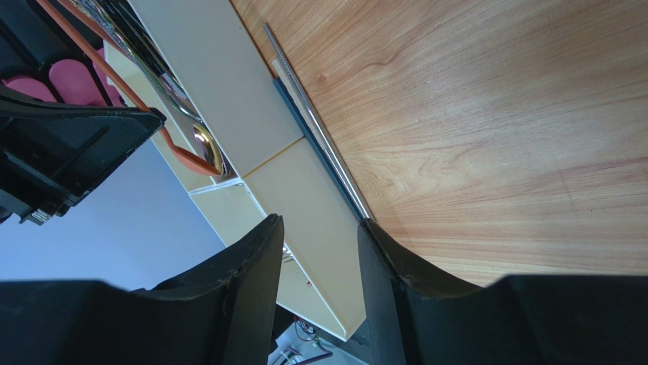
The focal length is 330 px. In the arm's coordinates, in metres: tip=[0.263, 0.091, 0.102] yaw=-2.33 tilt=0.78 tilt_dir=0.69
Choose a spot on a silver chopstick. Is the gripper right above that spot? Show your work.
Silver chopstick: pixel (320, 130)
Spot straight below the gripper: (426, 131)
Offset right in the picture ~ -0.084 m
Offset up in the picture ~ -0.039 m
Picture right, in the arm's axes = (cos(yaw), sin(yaw)) = (cos(-2.33), sin(-2.33)) = (-0.688, -0.725)
Picture up, in the arm's axes = (-sin(yaw), cos(yaw)) = (0.725, -0.688)
Move = offset right * picture right + offset up * picture up = -0.084 * (-0.688, -0.725) + (-0.039) * (0.725, -0.688) = (0.030, 0.088) m
Goal = tip + move = (0.263, 0.091) + (0.030, 0.088) = (0.293, 0.179) m
Length of the move = sqrt(0.030**2 + 0.088**2) = 0.093 m
Lined up (within 0.02 m)? 0.093 >= 0.02, so no
